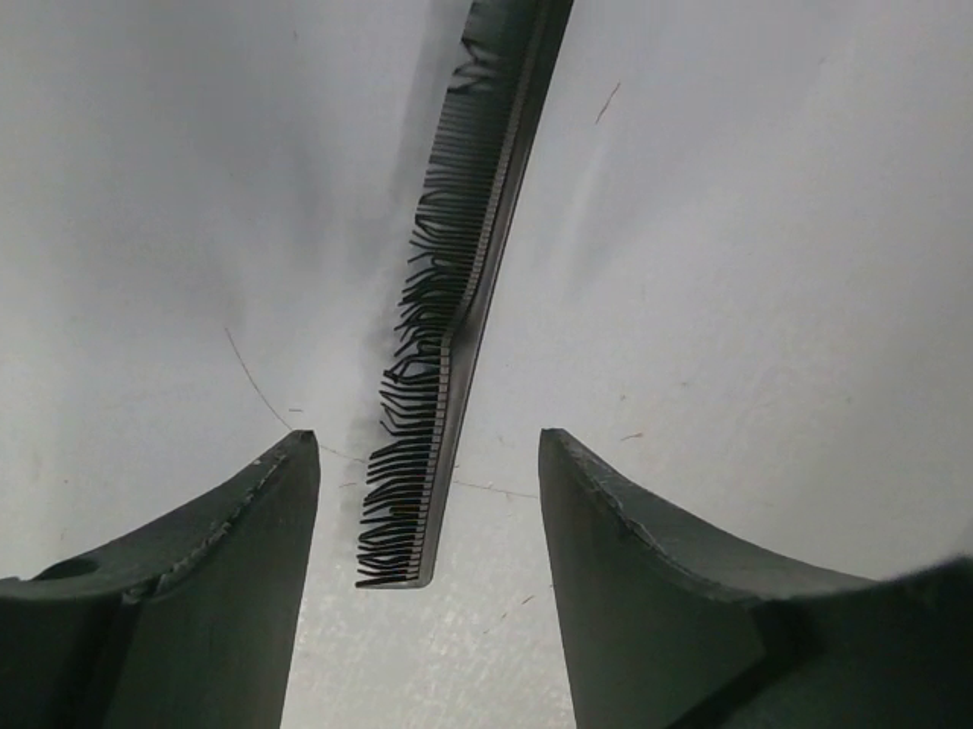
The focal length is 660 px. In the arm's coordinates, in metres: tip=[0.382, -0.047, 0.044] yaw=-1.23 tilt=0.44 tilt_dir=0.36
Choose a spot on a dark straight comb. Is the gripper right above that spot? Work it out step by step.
Dark straight comb: pixel (511, 38)
Where the gripper would land: (428, 390)
Offset right in the picture: about 0.019 m
Offset up in the picture: about 0.086 m
Picture right, in the arm's axes = (cos(yaw), sin(yaw)) = (cos(-1.23), sin(-1.23)) = (0.334, -0.942)
Picture up, in the arm's axes = (-sin(yaw), cos(yaw)) = (0.942, 0.334)
Move = offset right * picture right + offset up * picture up = 0.019 * (0.334, -0.942) + 0.086 * (0.942, 0.334) = (0.087, 0.011) m
Goal = tip + move = (0.382, -0.047) + (0.087, 0.011) = (0.469, -0.036) m
Length of the move = sqrt(0.087^2 + 0.011^2) = 0.088 m
Lined up (within 0.02 m)? 0.088 >= 0.02, so no
